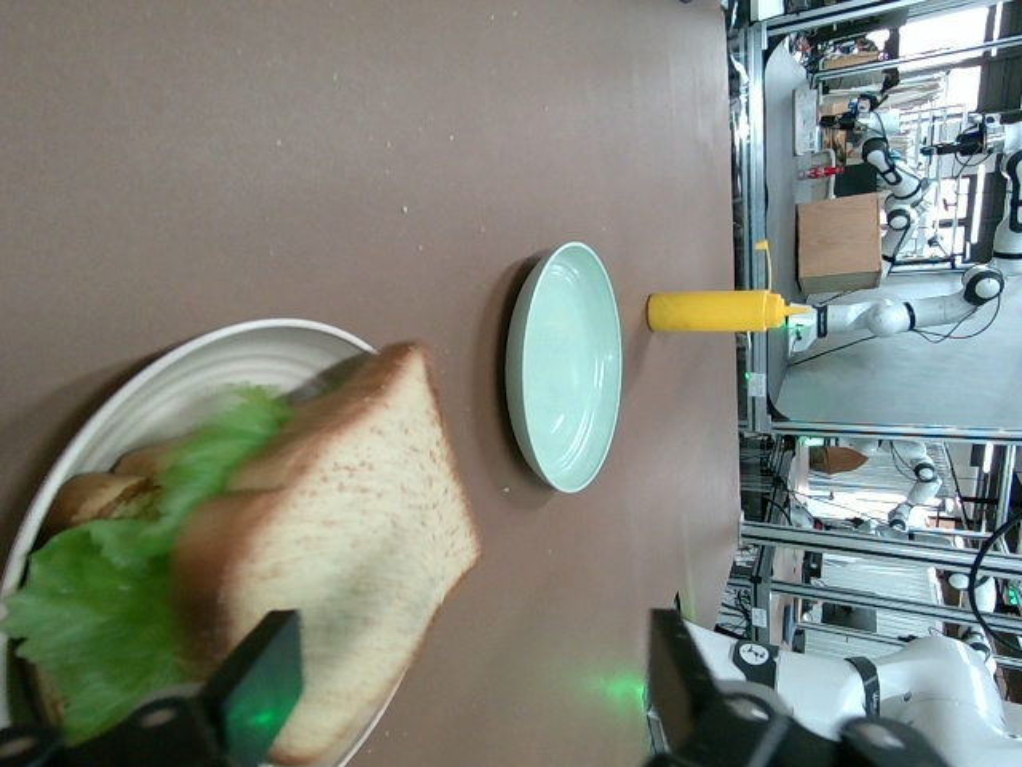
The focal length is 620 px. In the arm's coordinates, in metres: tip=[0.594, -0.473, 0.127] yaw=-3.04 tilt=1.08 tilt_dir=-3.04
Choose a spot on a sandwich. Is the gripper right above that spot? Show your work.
Sandwich: pixel (302, 545)
Going straight down, the gripper lands at: (307, 582)
Gap right in the picture ≈ 0.000 m
Gap up in the picture ≈ 0.012 m
Picture right, in the arm's axes = (cos(yaw), sin(yaw)) = (cos(-3.04), sin(-3.04)) = (-0.995, -0.101)
Picture up, in the arm's axes = (-sin(yaw), cos(yaw)) = (0.101, -0.995)
Move = gap right × picture right + gap up × picture up = 0.000 × (-0.995, -0.101) + 0.012 × (0.101, -0.995) = (0.001, -0.012) m
Goal = tip + move = (0.594, -0.473) + (0.001, -0.012) = (0.595, -0.485) m
Length of the move = √(0.001² + (-0.012)²) = 0.012 m
Lined up (within 0.02 m)? 0.012 < 0.02, so yes
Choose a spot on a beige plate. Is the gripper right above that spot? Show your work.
Beige plate: pixel (174, 360)
Going straight down, the gripper lands at: (307, 582)
Gap right in the picture ≈ -0.004 m
Gap up in the picture ≈ 0.071 m
Picture right, in the arm's axes = (cos(yaw), sin(yaw)) = (cos(-3.04), sin(-3.04)) = (-0.995, -0.101)
Picture up, in the arm's axes = (-sin(yaw), cos(yaw)) = (0.101, -0.995)
Move = gap right × picture right + gap up × picture up = -0.004 × (-0.995, -0.101) + 0.071 × (0.101, -0.995) = (0.011, -0.070) m
Goal = tip + move = (0.594, -0.473) + (0.011, -0.070) = (0.605, -0.543) m
Length of the move = √(0.011² + (-0.070)²) = 0.071 m
Lined up (within 0.02 m)? 0.071 ≥ 0.02, so no
